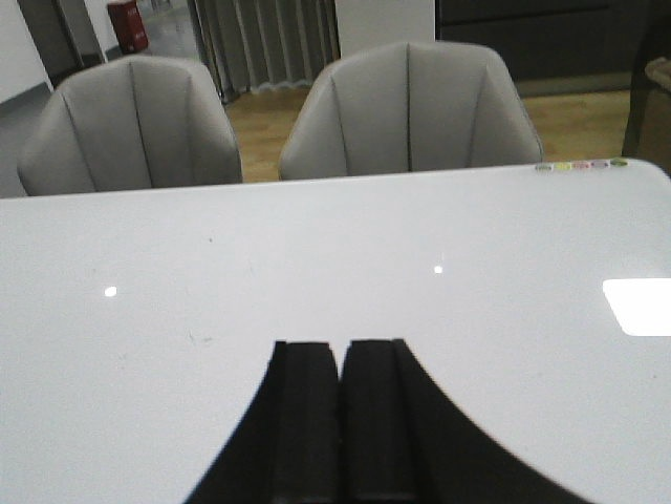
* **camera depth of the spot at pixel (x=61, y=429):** 49.8 centimetres
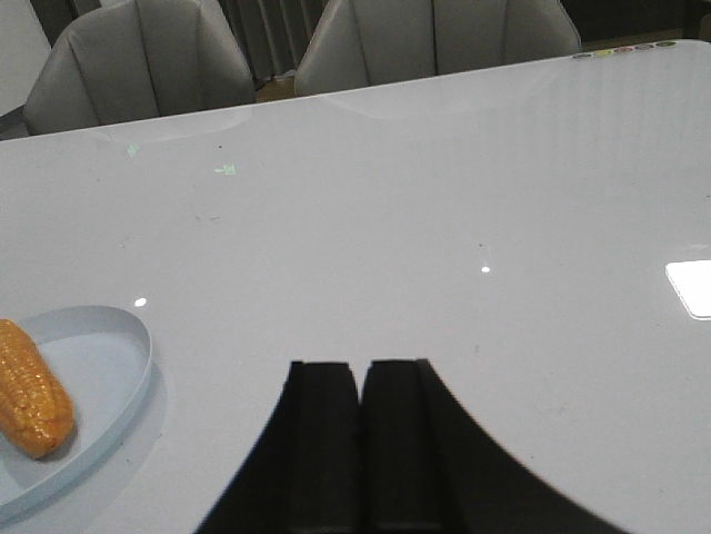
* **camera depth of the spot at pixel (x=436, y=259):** 43.2 centimetres
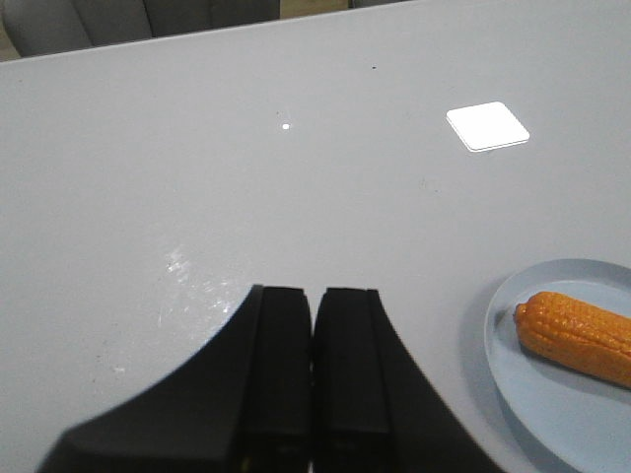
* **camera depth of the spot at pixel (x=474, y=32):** 74.2 centimetres
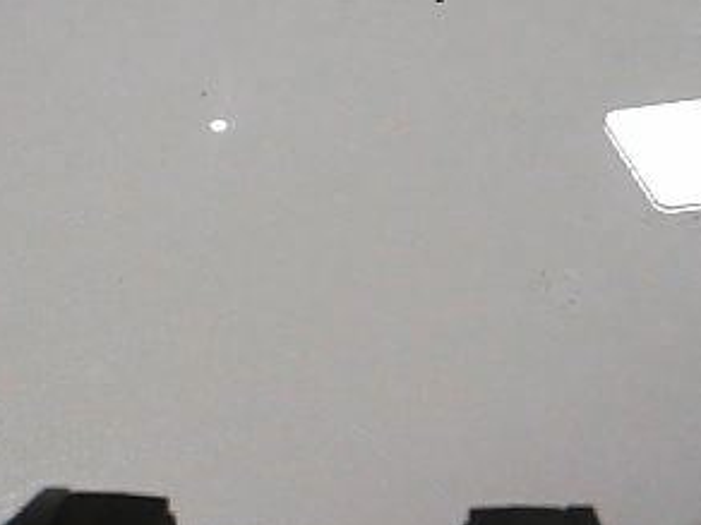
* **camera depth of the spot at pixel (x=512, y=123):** 61.9 centimetres
